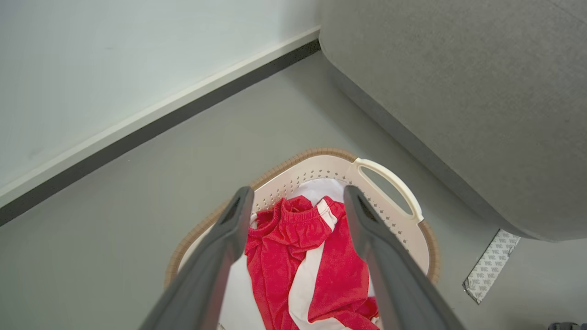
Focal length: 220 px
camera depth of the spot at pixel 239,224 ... 8.4 cm
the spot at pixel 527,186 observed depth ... 28.9 cm
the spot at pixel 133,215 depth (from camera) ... 41.6 cm
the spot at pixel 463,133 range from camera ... 32.1 cm
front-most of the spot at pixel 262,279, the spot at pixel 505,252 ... The spot at pixel 262,279
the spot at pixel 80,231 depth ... 39.7 cm
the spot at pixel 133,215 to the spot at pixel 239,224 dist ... 44.0 cm
